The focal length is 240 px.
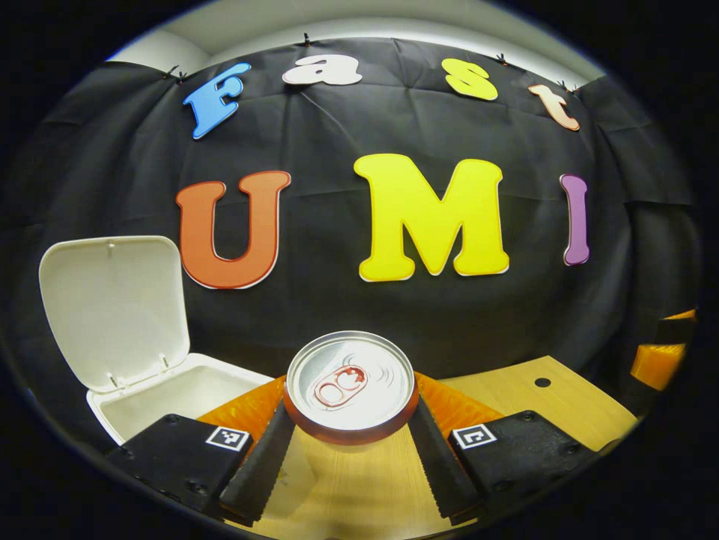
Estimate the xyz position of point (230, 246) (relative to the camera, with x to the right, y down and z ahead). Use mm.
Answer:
(-280, -60, 464)

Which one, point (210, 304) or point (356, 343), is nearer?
point (356, 343)

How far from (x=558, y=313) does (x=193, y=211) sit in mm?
1000

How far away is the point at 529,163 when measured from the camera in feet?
1.493

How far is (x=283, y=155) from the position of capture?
46.3cm

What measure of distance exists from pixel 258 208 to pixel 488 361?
2.285ft

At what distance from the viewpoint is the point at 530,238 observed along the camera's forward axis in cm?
45.9

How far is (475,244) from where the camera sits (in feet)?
1.505

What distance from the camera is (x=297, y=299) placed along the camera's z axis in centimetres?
46.7

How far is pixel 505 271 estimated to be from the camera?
462mm

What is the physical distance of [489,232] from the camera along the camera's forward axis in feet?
1.502

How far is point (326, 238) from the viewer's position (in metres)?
0.463

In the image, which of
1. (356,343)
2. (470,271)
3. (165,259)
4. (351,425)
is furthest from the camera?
(470,271)

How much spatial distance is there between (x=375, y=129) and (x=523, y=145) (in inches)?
16.12

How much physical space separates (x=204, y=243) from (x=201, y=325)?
0.727 ft

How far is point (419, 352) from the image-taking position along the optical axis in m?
0.486

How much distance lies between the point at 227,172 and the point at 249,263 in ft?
0.858

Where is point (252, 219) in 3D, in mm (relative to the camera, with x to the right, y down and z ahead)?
(-226, -123, 464)

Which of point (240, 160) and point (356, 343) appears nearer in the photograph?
point (356, 343)

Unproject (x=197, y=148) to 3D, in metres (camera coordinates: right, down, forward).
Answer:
(-0.440, -0.381, 0.463)

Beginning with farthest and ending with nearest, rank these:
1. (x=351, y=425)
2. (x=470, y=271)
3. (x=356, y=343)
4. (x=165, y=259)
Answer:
(x=470, y=271) > (x=165, y=259) > (x=356, y=343) > (x=351, y=425)

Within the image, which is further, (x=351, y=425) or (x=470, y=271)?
(x=470, y=271)

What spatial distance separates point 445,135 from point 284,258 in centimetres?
48.6
